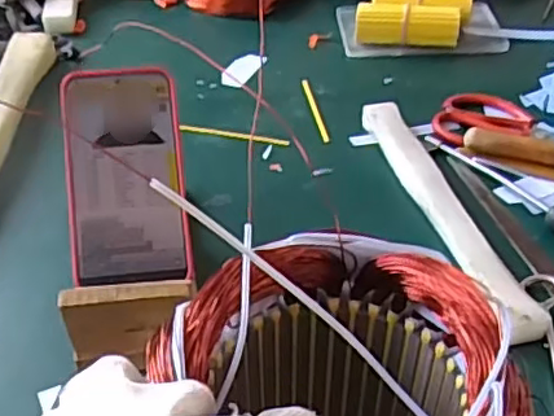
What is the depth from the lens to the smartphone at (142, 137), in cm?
52.8
